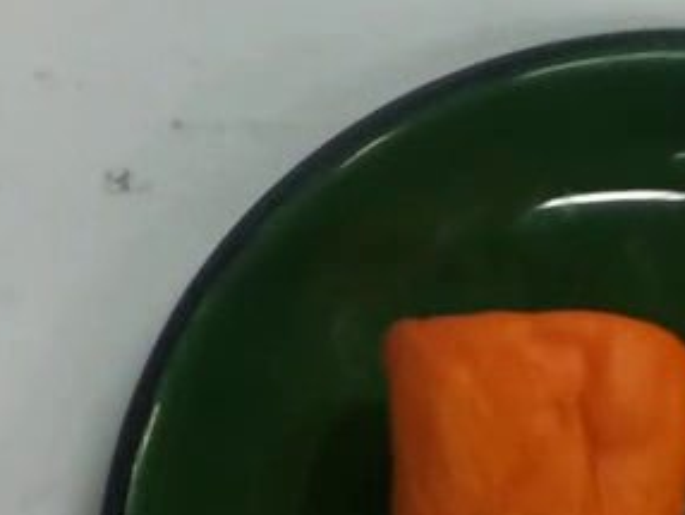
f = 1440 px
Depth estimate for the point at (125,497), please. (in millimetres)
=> 271 mm
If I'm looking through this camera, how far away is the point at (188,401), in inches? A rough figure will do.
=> 11 in
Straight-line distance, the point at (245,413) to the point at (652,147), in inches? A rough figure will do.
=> 4 in
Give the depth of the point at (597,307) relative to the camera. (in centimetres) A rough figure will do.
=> 30 cm
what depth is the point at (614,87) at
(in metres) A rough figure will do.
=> 0.30 m
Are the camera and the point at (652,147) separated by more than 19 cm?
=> Yes
